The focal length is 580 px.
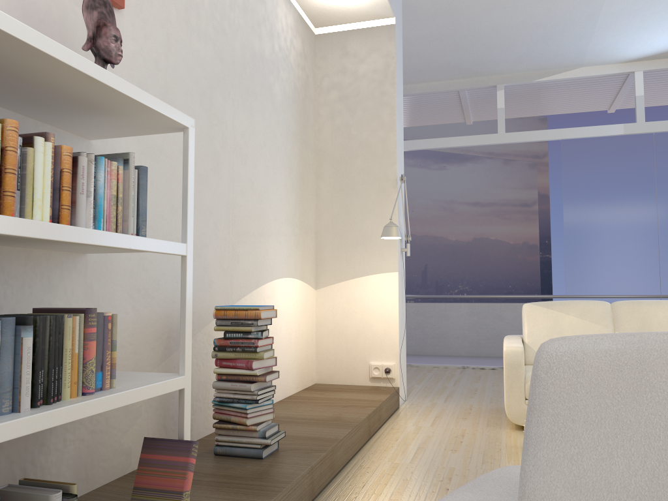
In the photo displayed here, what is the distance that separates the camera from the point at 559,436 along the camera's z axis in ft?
2.81

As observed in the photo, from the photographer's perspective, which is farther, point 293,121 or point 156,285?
point 293,121

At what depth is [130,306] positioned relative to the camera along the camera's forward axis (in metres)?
2.47

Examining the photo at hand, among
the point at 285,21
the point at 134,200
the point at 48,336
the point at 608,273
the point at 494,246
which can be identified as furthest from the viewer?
the point at 494,246

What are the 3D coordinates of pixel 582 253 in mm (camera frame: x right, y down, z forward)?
(2896, 34, 6749)

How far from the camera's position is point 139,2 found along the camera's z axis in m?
2.59

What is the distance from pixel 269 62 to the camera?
4.03 metres

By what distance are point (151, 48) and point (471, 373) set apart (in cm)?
517

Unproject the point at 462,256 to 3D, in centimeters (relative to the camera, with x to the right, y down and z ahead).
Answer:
(281, 12, 1270)

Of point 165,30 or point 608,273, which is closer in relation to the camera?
point 165,30

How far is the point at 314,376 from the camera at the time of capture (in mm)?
4819

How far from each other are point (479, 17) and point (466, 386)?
3599mm

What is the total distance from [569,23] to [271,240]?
12.9 ft

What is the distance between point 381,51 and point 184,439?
150 inches

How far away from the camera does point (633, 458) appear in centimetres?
78

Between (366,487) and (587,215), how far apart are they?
5145mm

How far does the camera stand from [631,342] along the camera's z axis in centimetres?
87

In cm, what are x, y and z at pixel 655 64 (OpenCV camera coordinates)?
(369, -214, 664)

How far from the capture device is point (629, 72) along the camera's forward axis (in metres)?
6.74

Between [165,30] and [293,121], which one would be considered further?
[293,121]

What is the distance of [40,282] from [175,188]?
0.97 meters

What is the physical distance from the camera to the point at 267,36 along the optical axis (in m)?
4.01

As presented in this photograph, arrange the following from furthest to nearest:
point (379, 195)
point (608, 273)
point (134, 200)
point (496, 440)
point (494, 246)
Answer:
point (494, 246) → point (608, 273) → point (379, 195) → point (496, 440) → point (134, 200)
